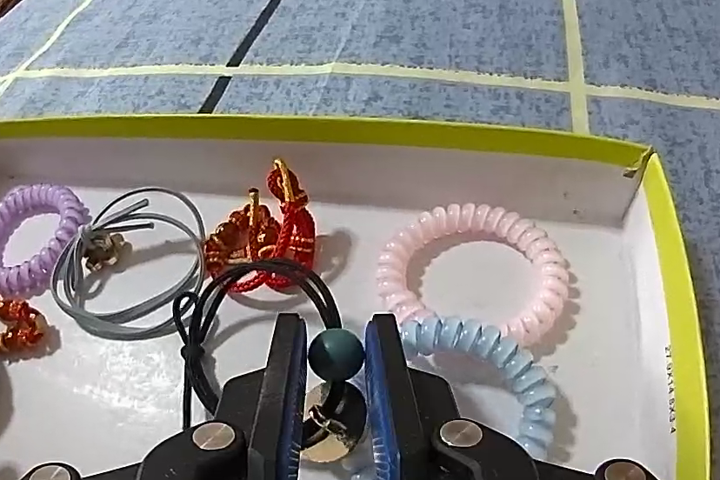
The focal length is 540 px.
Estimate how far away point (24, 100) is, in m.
0.263
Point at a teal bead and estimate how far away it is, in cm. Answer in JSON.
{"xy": [336, 353], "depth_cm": 12.1}
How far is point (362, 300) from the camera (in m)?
0.152
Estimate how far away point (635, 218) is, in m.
0.143
